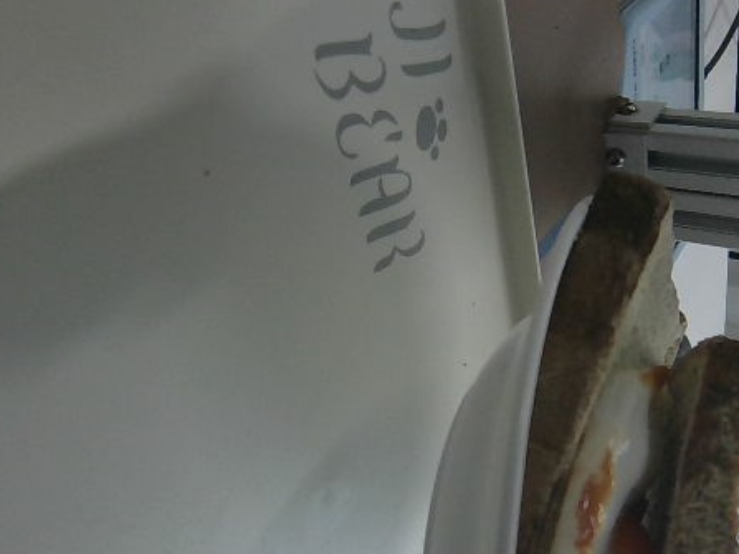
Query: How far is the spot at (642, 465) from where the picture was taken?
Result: 0.157 m
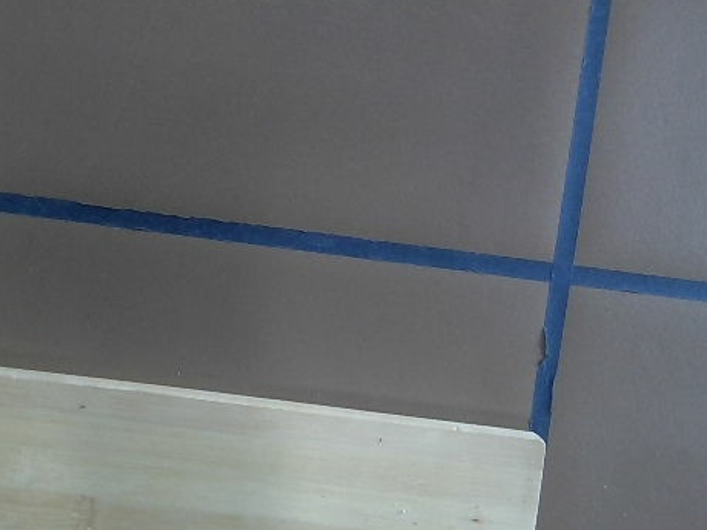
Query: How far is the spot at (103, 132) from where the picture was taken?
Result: 0.352 m
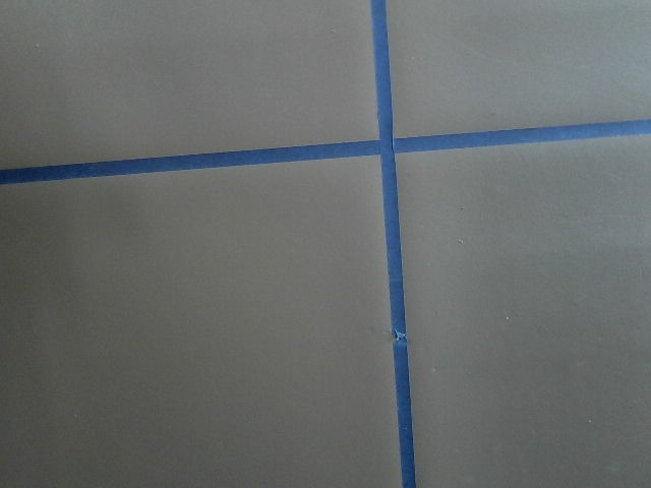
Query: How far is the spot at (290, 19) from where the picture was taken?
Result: 0.317 m
